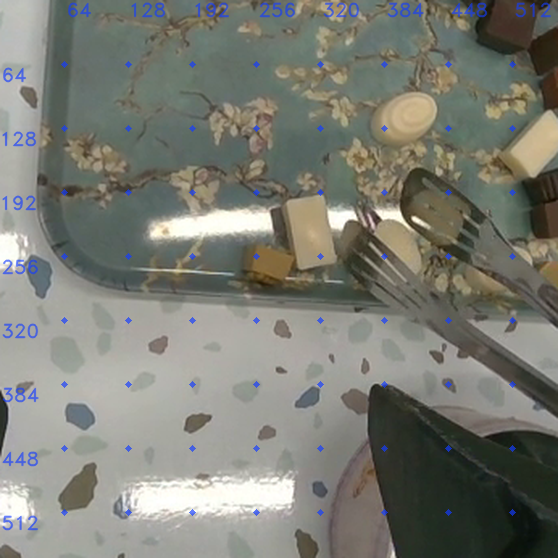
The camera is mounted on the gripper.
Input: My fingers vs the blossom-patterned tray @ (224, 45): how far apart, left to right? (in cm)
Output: 1.3 cm to the right.
